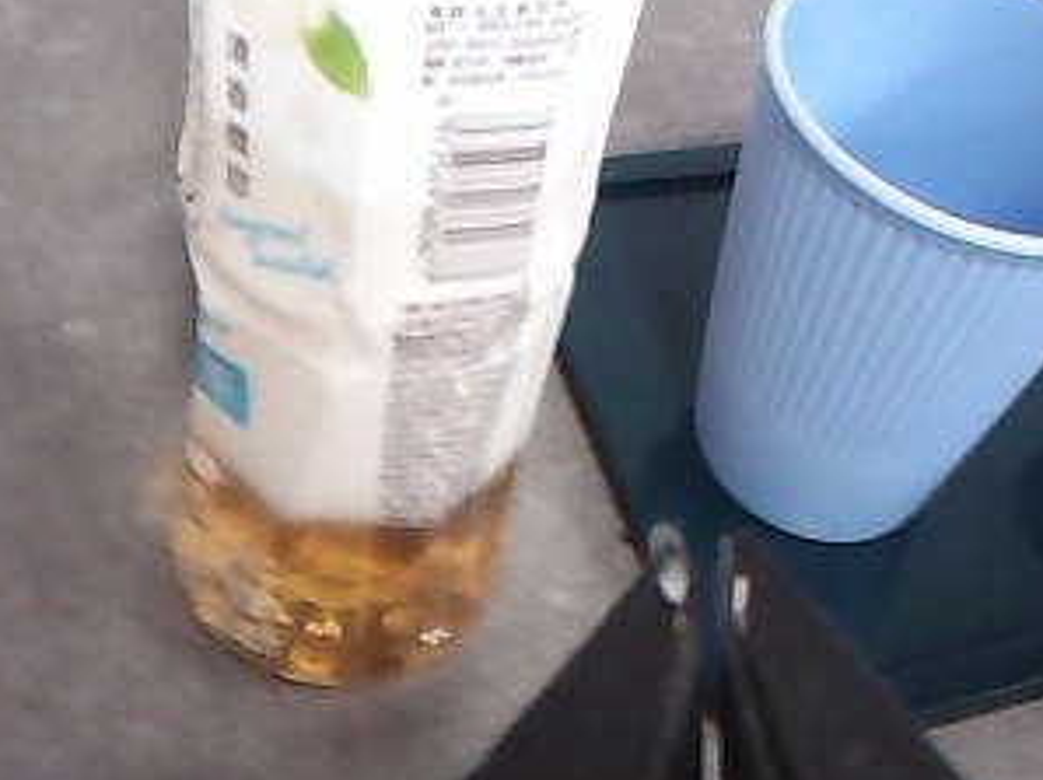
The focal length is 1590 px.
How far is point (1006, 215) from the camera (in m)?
0.342
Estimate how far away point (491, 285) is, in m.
0.239
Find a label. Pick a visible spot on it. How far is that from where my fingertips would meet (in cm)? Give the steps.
Where the fingertips would meet: at (725, 590), depth ≈ 12.3 cm
Label: at (400, 103), depth ≈ 20.6 cm
Ahead = object depth - fingertip depth = 20.6 - 12.3 = 8.3 cm
Right of the fingertips ≈ -4.1 cm
Down from the fingertips ≈ -4.3 cm
Distance = sqrt(ahead^2 + right^2 + down^2) = sqrt(8.3^2 + (-4.1)^2 + (-4.3)^2) = 10.2 cm
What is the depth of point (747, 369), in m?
0.325
